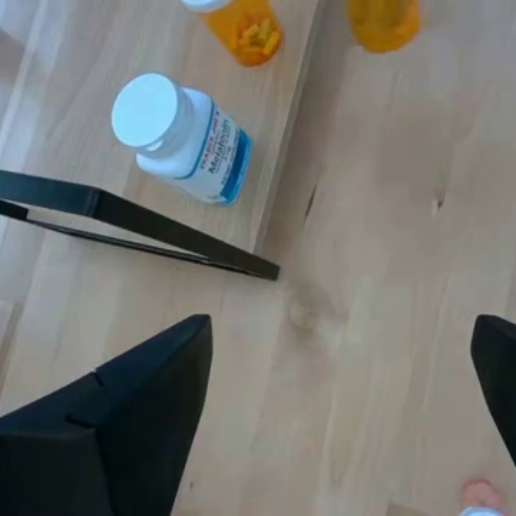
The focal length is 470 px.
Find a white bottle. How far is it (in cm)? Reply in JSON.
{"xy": [187, 141], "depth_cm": 24.0}
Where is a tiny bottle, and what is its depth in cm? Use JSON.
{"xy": [254, 30], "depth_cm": 28.8}
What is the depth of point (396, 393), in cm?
29.1
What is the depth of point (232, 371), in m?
0.328
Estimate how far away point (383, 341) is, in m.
0.299
